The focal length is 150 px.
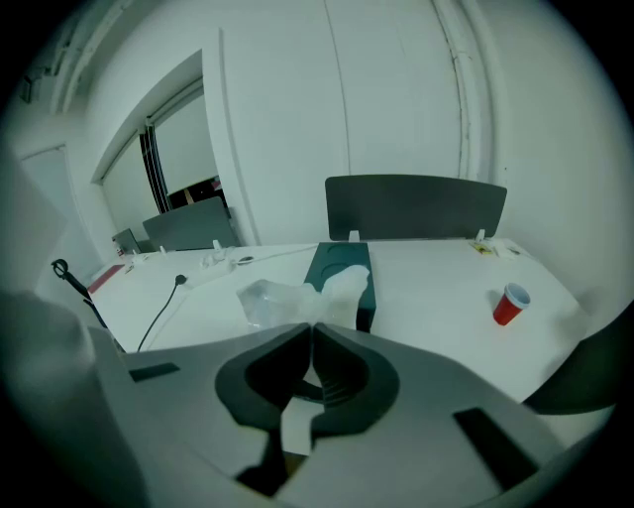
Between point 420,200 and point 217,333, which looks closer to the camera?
point 217,333

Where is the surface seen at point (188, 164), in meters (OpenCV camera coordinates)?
(-0.818, -0.561, 0.710)

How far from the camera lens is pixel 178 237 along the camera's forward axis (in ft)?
2.27

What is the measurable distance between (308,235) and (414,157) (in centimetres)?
56.7

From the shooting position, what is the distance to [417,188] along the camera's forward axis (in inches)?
17.12

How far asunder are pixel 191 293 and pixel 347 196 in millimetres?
638

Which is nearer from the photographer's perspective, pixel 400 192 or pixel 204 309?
pixel 204 309

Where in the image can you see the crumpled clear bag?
(286, 298)

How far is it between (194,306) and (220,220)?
0.39 m

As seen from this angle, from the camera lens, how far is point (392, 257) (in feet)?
1.57

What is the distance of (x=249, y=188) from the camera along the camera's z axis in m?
0.61

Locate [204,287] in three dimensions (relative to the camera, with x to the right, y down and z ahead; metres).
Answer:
(-0.394, 0.127, 0.453)

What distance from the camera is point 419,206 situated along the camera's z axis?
18.45 inches

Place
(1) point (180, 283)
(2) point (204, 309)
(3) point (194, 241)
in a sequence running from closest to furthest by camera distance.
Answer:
1. (2) point (204, 309)
2. (1) point (180, 283)
3. (3) point (194, 241)

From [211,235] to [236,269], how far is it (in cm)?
28.6

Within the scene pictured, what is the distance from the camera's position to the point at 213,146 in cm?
49.6

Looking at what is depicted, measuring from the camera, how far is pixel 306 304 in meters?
0.12

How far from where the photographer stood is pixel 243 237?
714mm
